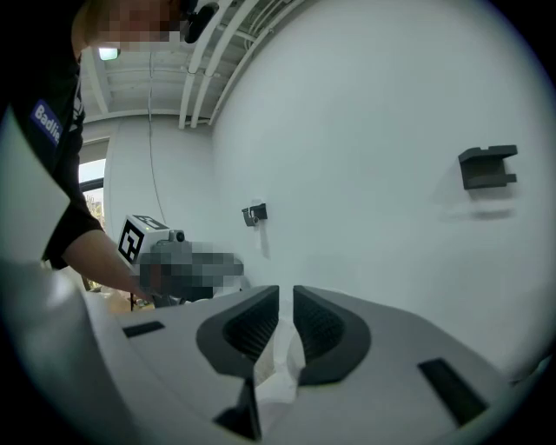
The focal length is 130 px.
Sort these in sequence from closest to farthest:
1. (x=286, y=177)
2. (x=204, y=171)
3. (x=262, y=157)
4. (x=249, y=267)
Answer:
(x=286, y=177) < (x=262, y=157) < (x=249, y=267) < (x=204, y=171)

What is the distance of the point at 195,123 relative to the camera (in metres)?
1.460

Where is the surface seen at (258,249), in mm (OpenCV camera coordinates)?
(-188, 248, 1089)

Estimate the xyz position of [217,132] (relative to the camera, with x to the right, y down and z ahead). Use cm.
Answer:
(-87.7, -123.2, 151.9)

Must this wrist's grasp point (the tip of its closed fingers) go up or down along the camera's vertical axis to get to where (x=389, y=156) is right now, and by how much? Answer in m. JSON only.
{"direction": "up", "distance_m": 0.273}

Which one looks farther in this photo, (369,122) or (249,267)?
(249,267)

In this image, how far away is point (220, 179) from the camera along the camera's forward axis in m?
1.565

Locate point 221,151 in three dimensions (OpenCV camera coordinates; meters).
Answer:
(-0.745, -0.867, 1.447)

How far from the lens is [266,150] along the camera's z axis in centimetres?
81.9

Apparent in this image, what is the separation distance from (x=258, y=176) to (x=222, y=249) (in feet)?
4.130

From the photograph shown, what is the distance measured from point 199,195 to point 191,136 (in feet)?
3.213

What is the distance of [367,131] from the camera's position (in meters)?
0.380

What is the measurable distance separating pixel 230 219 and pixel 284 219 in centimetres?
89.8

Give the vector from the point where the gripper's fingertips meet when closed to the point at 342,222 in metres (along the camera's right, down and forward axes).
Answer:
(0.271, -0.047, 0.417)

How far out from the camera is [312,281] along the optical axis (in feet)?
2.275

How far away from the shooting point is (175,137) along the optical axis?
143.1 cm

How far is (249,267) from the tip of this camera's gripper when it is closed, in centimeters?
129.4

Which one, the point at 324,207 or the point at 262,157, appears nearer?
the point at 324,207

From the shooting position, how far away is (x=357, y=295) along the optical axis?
0.497 metres

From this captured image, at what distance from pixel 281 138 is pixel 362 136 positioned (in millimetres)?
464

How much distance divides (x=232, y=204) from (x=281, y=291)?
0.984m

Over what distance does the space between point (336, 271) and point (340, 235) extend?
0.183m

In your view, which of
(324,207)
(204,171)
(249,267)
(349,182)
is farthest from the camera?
(204,171)

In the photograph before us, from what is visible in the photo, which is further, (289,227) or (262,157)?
(262,157)

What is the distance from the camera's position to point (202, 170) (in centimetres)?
166.6

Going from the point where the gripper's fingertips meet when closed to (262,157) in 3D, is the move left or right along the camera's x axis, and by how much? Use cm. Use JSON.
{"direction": "left", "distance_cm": 11.6}

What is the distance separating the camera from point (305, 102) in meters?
0.535
